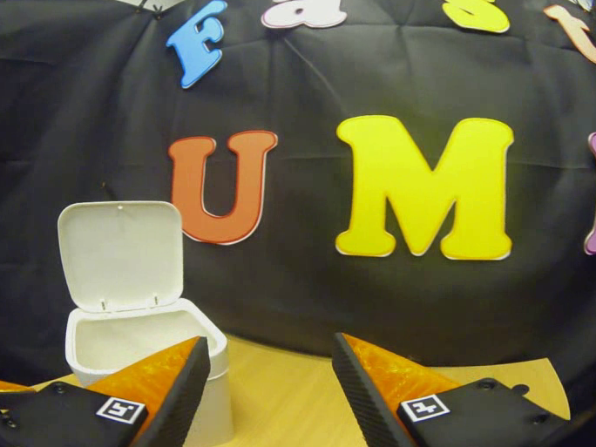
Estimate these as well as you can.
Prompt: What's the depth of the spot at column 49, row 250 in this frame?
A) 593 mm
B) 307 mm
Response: A)

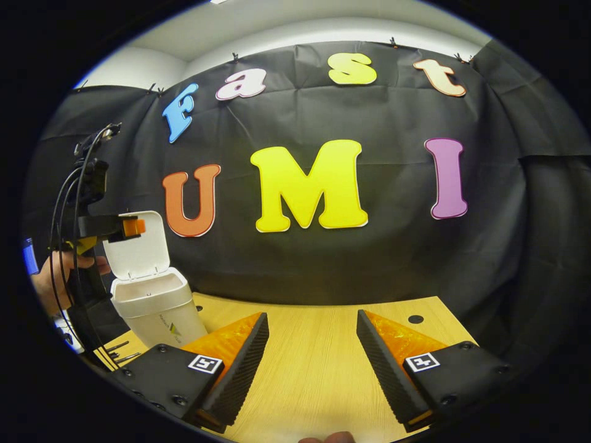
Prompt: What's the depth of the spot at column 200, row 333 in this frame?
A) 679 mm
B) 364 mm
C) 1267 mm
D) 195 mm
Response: B)

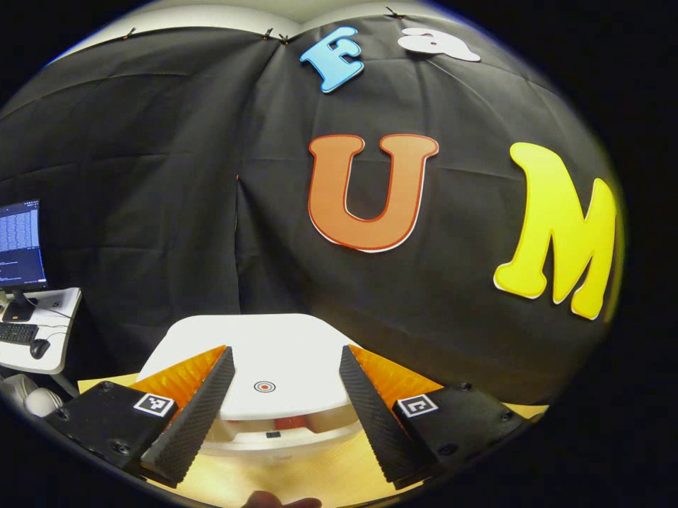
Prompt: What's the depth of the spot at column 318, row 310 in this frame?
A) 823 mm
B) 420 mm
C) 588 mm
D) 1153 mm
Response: C)

